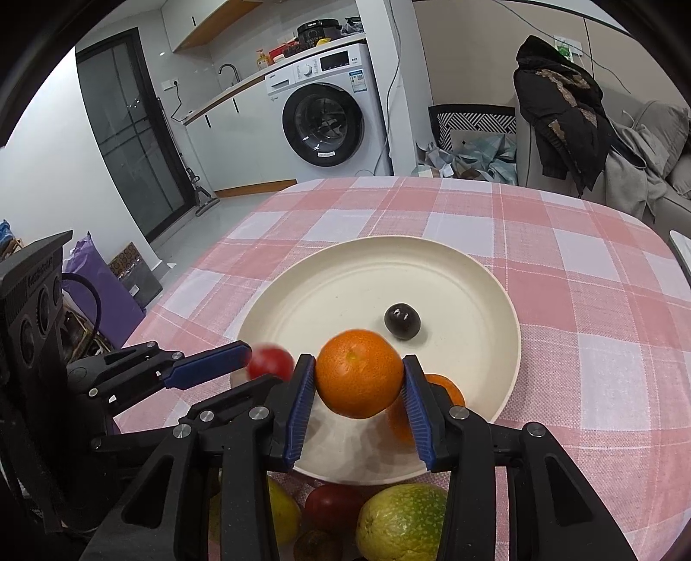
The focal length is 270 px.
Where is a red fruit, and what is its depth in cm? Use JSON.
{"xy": [335, 503], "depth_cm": 9.7}
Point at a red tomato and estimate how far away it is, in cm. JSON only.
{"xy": [270, 364], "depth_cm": 14.5}
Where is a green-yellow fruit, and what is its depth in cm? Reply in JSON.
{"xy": [402, 520], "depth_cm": 7.3}
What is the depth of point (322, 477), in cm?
10.5
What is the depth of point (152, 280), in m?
1.179
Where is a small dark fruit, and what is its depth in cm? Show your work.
Position in the image: (402, 320)
Edge pixels: (390, 332), (415, 310)
Apparent size = sqrt((415 - 390)^2 + (332 - 310)^2) = 33 px
Real size ≈ 2.2 cm
Distance from the camera = focal length * real size / apparent size = 270 * 2.2 / 33 = 18.0 cm
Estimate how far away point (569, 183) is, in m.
0.611
